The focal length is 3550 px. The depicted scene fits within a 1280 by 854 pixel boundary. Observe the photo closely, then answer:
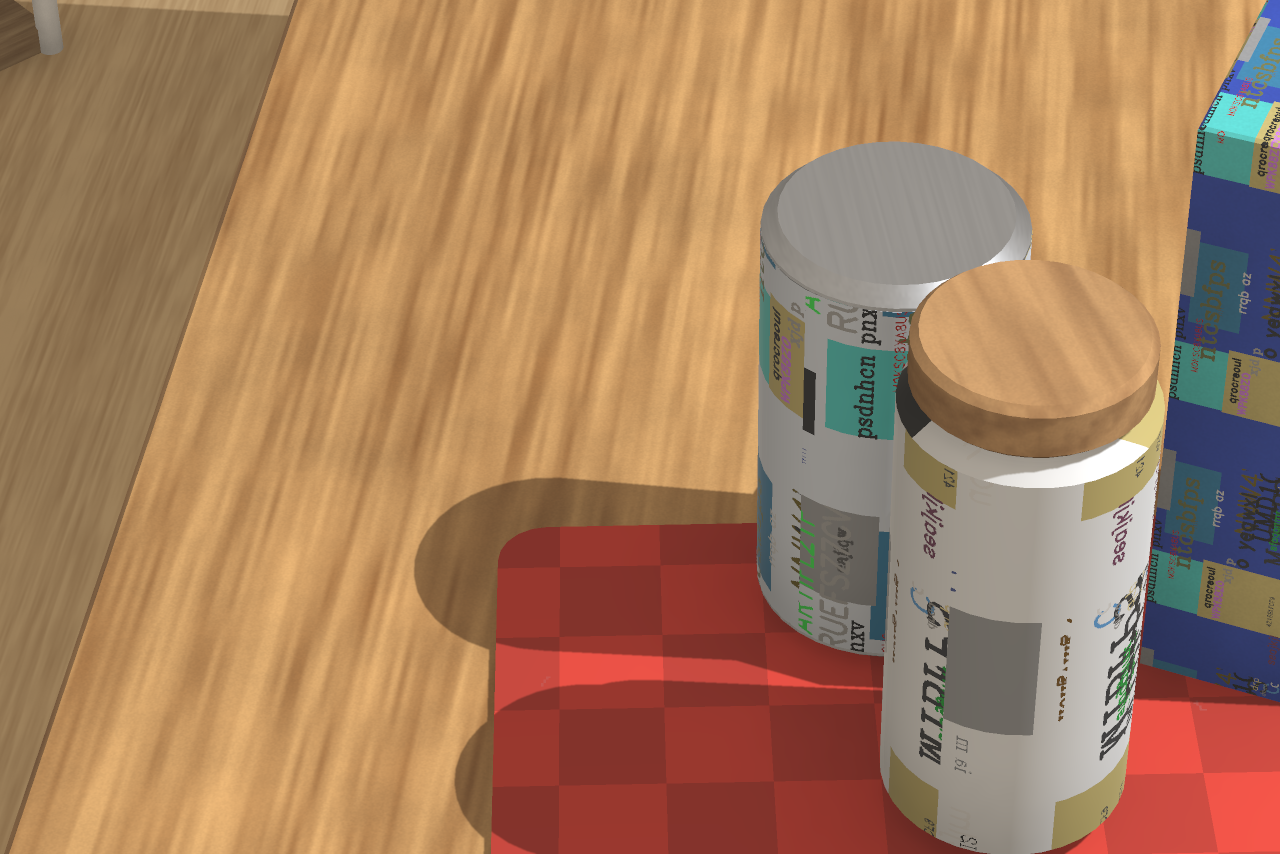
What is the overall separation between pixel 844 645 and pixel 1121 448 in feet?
0.483

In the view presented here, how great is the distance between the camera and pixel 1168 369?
1.010 meters

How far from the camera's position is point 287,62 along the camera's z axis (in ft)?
3.716

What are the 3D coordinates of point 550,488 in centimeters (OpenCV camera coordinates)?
(-2.5, 1.7, 97.4)

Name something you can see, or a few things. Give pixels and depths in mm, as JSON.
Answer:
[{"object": "jar", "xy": [1018, 554], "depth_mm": 793}]

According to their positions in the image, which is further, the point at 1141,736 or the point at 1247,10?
the point at 1247,10

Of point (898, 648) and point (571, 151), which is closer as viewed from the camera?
point (898, 648)

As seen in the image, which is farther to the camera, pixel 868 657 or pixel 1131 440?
pixel 868 657

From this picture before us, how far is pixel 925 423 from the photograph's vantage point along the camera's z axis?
2.601 ft

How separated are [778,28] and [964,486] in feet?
1.264

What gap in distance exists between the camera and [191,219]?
7.164ft

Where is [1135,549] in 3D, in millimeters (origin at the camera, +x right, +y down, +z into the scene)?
(113, 28, 808)

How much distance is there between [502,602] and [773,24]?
0.285 m

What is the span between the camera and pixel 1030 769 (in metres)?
0.838

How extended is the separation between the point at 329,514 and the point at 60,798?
122 millimetres

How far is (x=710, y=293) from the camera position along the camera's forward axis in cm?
103.9

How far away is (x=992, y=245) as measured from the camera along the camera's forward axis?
85.0cm

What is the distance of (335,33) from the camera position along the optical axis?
45.07 inches
